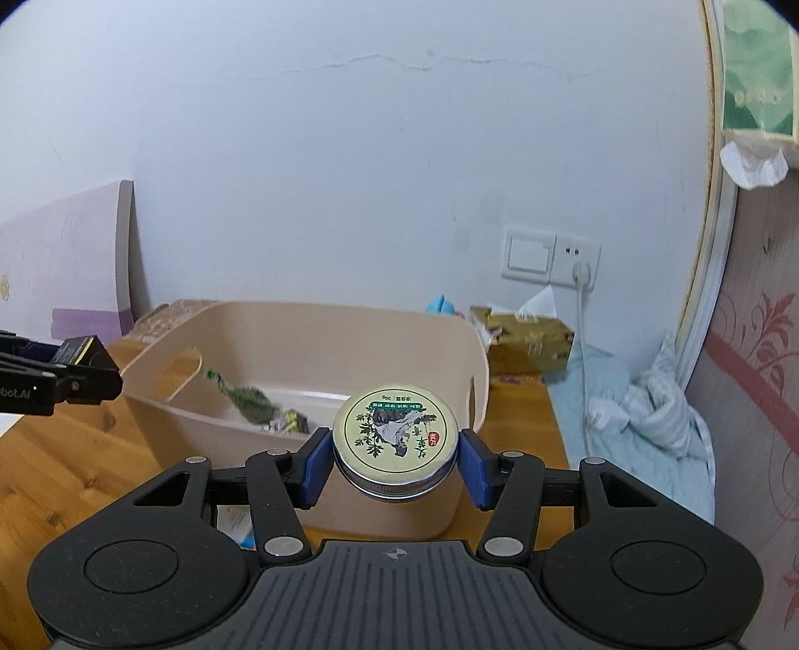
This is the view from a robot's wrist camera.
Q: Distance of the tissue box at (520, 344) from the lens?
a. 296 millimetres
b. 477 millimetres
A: b
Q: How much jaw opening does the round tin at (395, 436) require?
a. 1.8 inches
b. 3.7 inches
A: a
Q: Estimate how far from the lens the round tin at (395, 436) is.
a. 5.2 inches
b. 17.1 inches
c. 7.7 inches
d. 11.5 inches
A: a
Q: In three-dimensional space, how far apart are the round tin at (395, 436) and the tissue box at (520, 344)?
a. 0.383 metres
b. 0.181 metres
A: a
